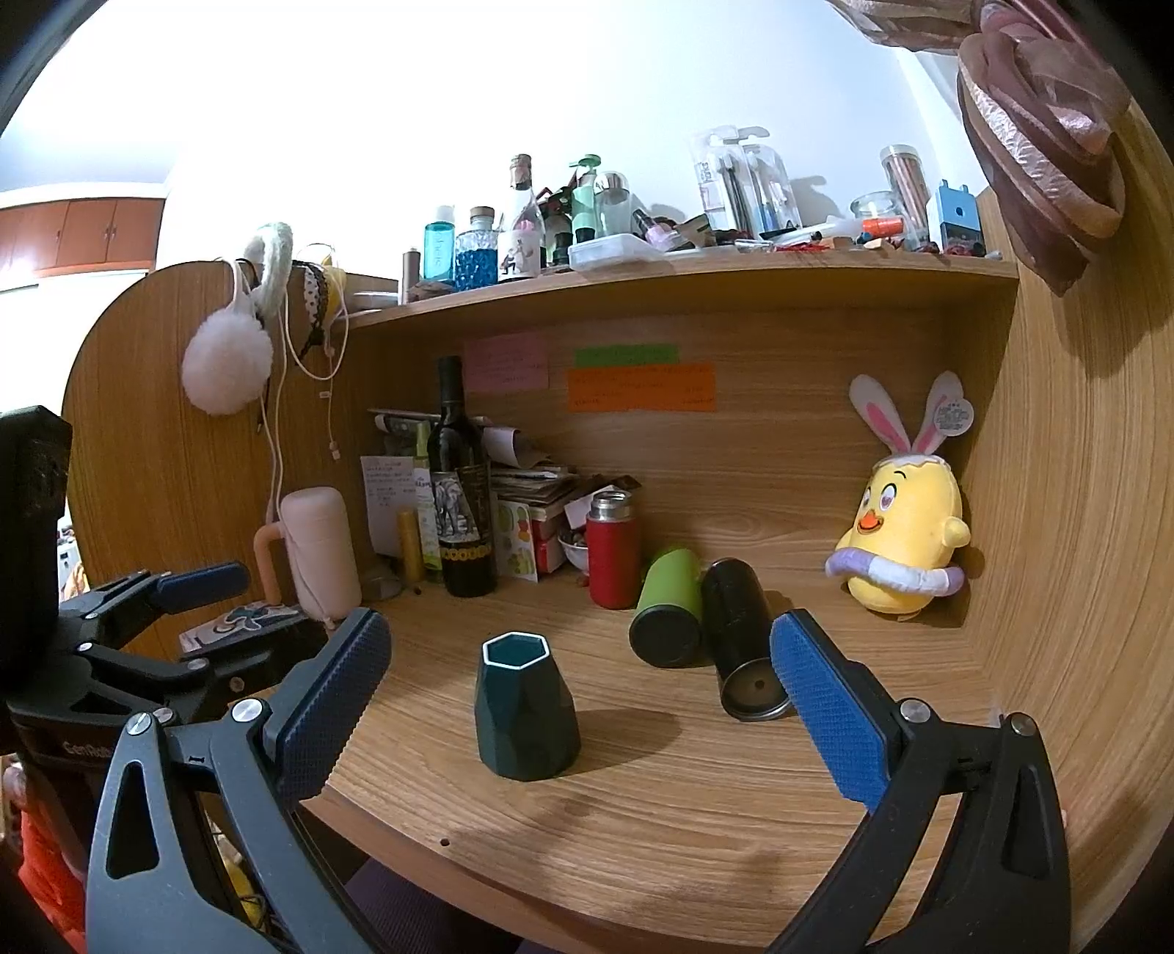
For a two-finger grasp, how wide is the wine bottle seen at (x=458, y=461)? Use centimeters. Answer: 7.0
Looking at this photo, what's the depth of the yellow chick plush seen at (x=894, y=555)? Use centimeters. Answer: 36.6
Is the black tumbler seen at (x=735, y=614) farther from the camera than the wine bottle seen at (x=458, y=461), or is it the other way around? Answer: wine bottle
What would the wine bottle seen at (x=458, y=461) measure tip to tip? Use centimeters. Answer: 29.6
